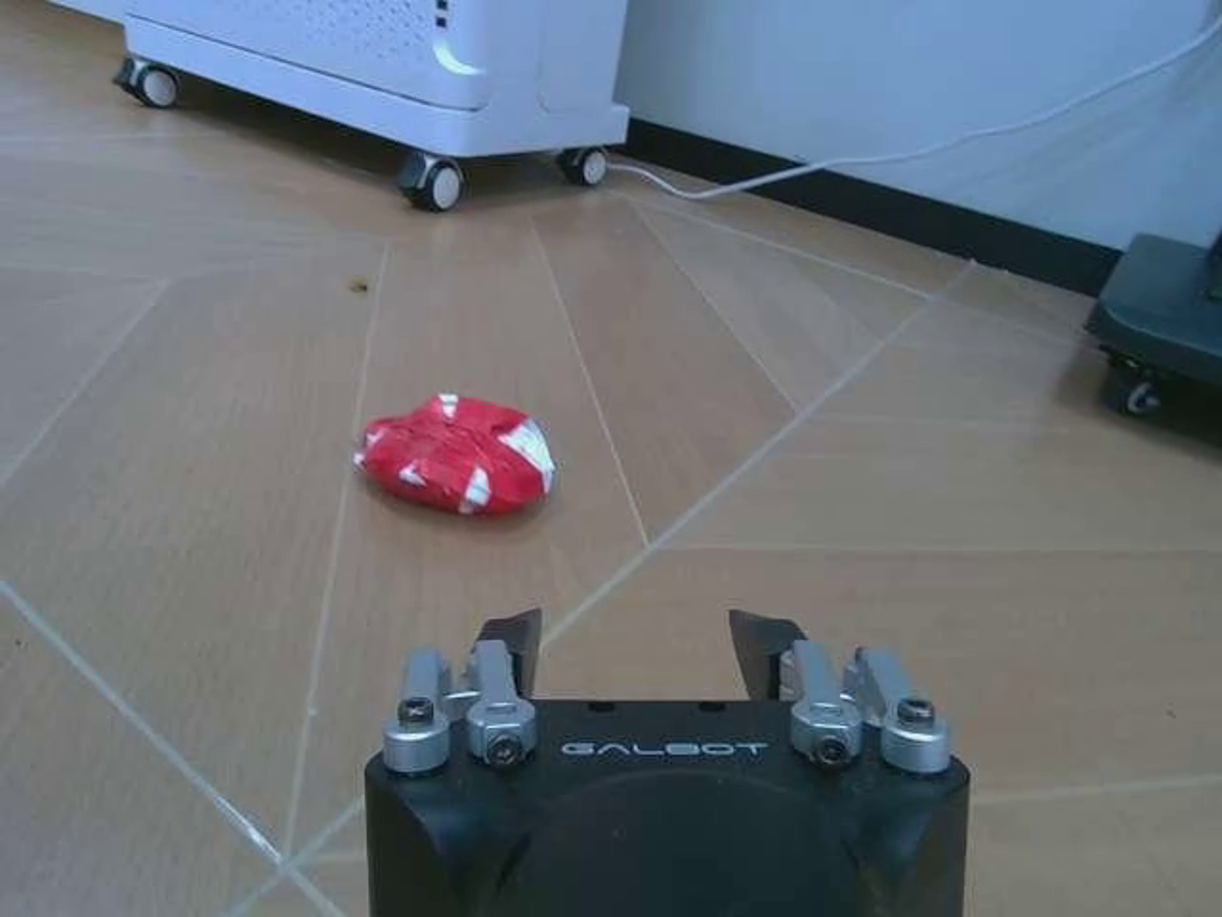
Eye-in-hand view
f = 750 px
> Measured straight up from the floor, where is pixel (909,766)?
~4.8 inches
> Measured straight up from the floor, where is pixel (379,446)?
~1.0 inches
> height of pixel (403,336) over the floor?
~0.0 inches
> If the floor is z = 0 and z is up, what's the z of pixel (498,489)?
~0.9 inches
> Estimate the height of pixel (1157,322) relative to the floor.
~3.2 inches
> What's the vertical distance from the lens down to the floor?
~8.6 inches
